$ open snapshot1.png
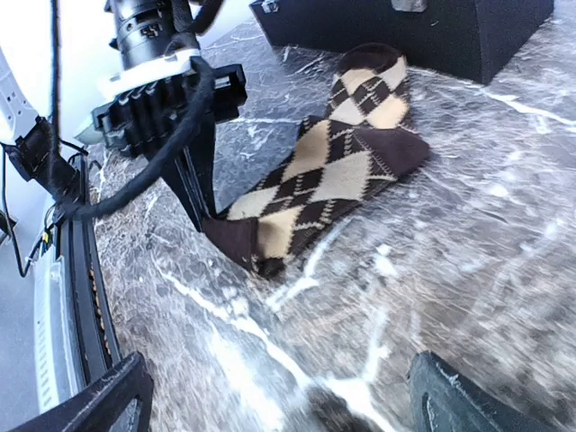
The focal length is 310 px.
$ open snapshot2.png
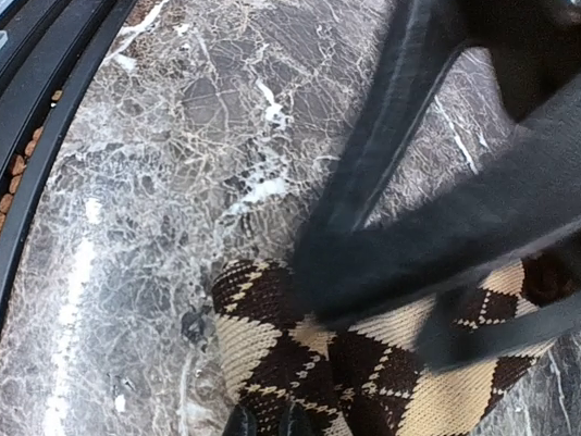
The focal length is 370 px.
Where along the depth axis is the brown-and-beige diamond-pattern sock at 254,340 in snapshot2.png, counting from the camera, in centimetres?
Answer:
Approximately 9.0 cm
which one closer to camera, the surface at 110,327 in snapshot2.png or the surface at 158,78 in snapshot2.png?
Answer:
The surface at 110,327 in snapshot2.png
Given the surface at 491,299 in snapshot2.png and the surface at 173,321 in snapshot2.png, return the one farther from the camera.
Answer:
The surface at 491,299 in snapshot2.png
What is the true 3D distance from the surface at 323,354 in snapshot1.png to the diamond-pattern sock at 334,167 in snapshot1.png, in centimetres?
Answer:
Approximately 11.9 cm
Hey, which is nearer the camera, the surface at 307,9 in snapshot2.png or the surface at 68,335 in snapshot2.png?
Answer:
The surface at 68,335 in snapshot2.png
